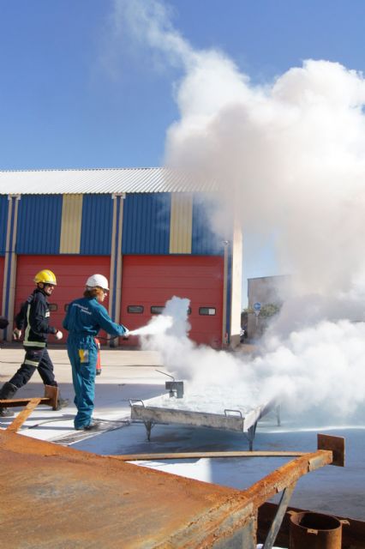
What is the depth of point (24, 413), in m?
2.906
